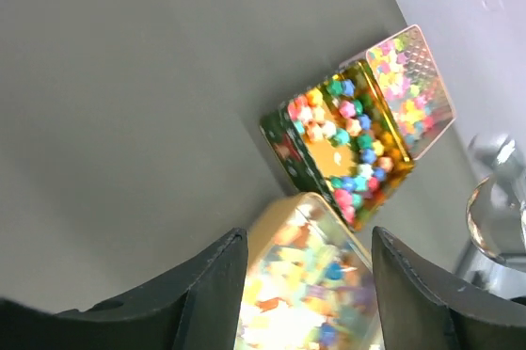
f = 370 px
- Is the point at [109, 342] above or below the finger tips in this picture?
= below
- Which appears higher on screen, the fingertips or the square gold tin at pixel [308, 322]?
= the fingertips
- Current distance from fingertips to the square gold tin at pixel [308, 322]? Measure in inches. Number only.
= 12.0
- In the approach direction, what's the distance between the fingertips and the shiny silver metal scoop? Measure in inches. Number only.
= 1.0
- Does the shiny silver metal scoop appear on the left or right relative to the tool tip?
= right
